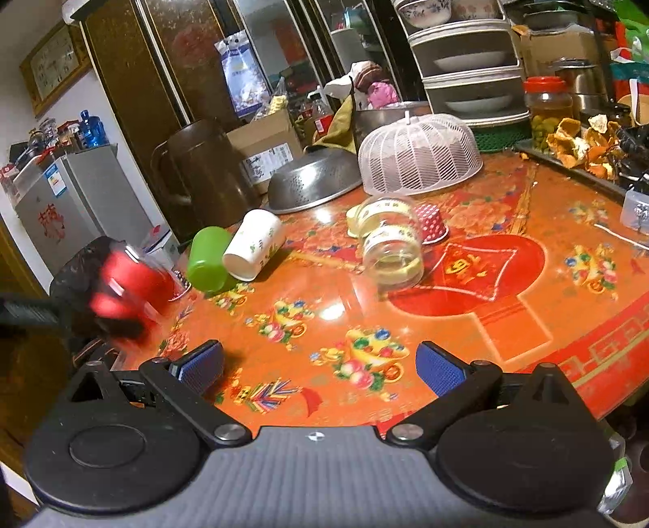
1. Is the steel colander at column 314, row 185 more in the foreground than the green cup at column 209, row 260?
No.
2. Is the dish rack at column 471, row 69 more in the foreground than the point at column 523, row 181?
No.
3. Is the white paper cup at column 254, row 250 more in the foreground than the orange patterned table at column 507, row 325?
No.
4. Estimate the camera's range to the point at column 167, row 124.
About 105.7 cm.
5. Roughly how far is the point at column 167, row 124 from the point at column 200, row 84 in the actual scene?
About 22.2 cm.
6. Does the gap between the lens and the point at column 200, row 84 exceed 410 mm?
Yes.
